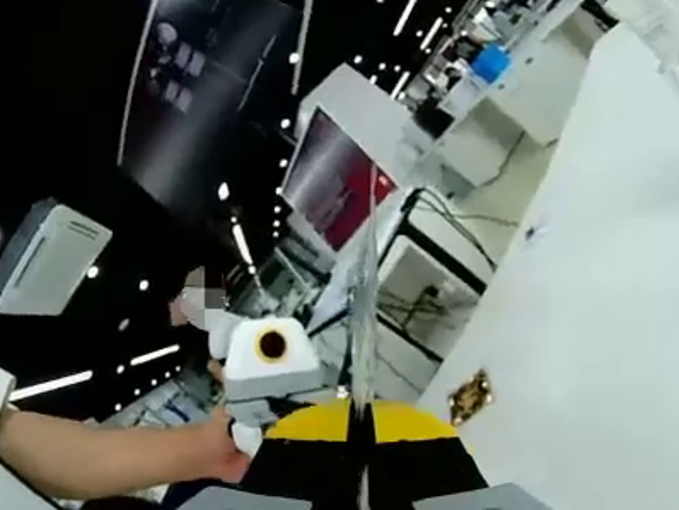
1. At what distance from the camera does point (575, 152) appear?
0.53 metres
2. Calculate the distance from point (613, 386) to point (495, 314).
0.25 metres
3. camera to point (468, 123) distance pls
3.44 metres
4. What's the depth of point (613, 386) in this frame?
0.21 metres
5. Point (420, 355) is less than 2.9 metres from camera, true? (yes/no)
yes
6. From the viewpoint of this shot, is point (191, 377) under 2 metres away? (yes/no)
no
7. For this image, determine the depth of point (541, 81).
2.23 metres
